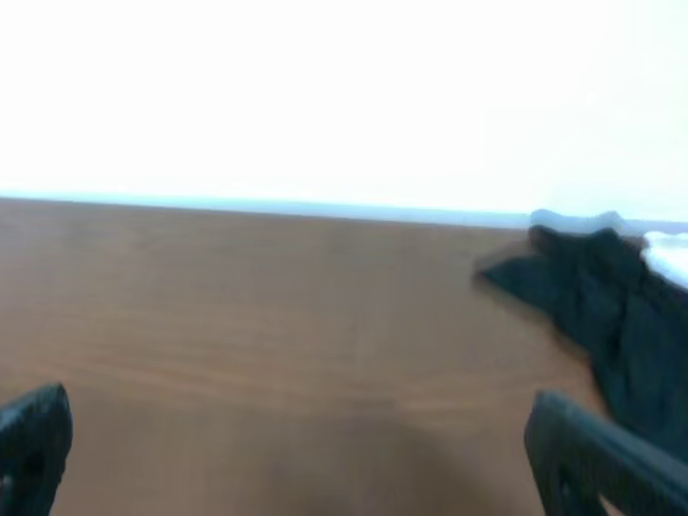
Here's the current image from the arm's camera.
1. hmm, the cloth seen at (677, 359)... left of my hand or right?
Right.
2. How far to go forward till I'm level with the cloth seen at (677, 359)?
24.3 centimeters.
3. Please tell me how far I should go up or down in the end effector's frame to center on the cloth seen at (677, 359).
16.5 centimeters down.
